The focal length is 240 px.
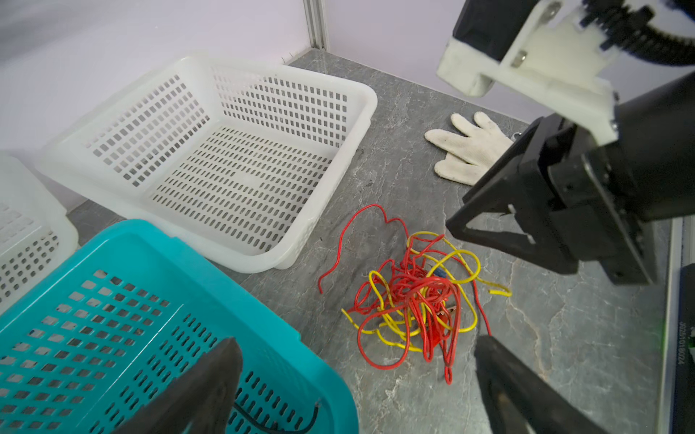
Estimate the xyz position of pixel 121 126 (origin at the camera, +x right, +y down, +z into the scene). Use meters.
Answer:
(-0.324, -0.114, 0.342)

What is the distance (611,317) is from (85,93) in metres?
0.735

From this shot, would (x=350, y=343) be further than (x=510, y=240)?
Yes

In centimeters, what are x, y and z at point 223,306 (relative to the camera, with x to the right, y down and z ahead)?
(-9.4, 6.4, 17.8)

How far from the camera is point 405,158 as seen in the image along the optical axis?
1.293 feet

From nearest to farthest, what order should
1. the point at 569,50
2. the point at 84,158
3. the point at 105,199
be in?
1. the point at 569,50
2. the point at 105,199
3. the point at 84,158

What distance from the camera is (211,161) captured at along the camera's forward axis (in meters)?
0.403

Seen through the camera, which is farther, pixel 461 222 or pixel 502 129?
pixel 502 129

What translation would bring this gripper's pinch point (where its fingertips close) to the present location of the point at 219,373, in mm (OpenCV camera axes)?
(-44, -1, -12)

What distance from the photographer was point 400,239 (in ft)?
1.047

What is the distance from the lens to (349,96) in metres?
0.330

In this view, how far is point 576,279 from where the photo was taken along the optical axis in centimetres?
28.1

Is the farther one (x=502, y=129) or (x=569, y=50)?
(x=502, y=129)

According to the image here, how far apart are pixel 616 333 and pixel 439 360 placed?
18.6 cm

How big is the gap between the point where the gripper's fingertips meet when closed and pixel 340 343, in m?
0.183

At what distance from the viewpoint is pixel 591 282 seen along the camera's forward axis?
27.8 centimetres

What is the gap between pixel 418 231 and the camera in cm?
32.4

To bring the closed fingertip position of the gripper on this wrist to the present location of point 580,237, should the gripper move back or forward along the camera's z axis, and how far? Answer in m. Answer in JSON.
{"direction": "forward", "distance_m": 0.021}

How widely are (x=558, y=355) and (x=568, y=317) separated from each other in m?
0.043

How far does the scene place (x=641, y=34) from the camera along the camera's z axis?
94mm

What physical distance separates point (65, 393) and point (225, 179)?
0.867 feet

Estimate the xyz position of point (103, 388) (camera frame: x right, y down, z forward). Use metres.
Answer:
(-0.243, 0.160, 0.238)

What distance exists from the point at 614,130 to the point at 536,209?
0.043m

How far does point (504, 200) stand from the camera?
0.447 feet

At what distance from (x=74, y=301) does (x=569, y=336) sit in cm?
46.1

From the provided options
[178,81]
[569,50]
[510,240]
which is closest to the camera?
[569,50]

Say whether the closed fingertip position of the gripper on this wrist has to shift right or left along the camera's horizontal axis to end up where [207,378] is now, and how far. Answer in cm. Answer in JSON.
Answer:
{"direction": "left", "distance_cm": 4.4}
